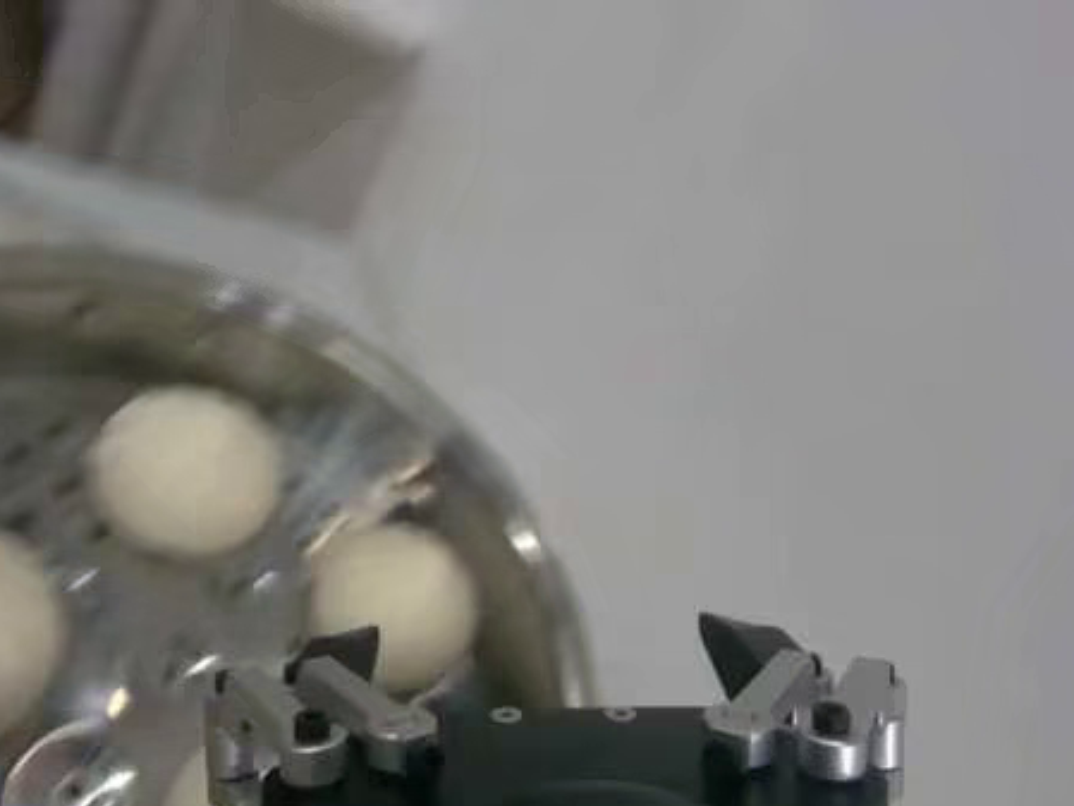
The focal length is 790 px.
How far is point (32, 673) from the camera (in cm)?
24.0
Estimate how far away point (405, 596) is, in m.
0.346
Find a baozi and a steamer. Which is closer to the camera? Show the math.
Baozi: pixel (185, 469), depth ≈ 31.4 cm
Steamer: pixel (527, 577), depth ≈ 36.1 cm
Compare the depths: 31.4 < 36.1
Answer: baozi
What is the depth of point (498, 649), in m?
0.364
